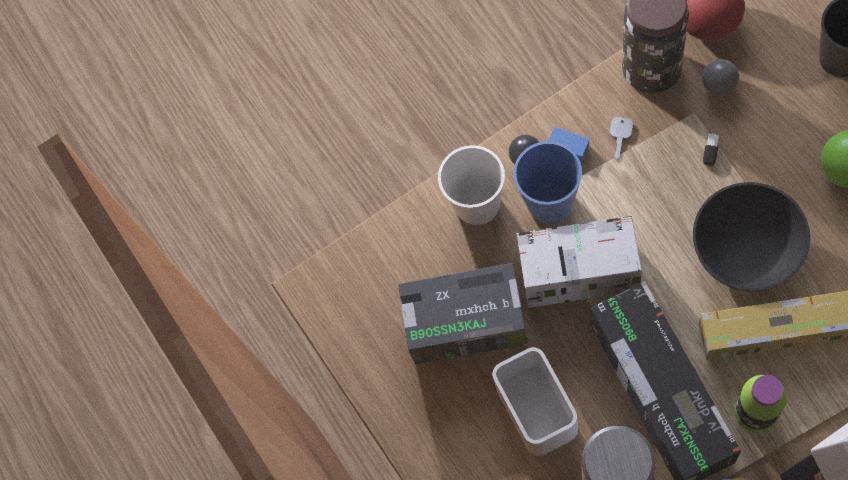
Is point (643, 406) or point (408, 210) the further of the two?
point (408, 210)

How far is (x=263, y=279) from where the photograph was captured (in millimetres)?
2255

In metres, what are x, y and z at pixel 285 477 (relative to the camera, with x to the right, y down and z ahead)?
(-0.111, 0.191, 1.100)

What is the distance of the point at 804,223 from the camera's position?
4.924ft

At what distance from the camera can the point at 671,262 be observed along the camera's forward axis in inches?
61.06

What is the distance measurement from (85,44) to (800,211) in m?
1.424

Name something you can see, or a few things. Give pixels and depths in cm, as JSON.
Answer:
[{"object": "ball", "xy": [720, 77], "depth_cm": 158.0}, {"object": "bottle", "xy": [760, 403], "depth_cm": 139.0}]

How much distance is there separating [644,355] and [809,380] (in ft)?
0.628

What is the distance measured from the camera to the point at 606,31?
2.336m

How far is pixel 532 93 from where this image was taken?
7.587 ft

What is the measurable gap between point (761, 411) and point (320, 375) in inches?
36.93

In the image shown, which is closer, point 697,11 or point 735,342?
point 735,342

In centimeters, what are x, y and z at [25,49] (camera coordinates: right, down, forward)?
(-71.5, -34.2, 245.8)

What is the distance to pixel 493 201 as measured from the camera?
1.524 meters

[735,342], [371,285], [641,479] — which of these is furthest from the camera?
[371,285]

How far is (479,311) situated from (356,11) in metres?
1.044

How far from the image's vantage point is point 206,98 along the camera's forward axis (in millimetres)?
2382

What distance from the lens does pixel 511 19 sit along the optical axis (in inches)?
93.10
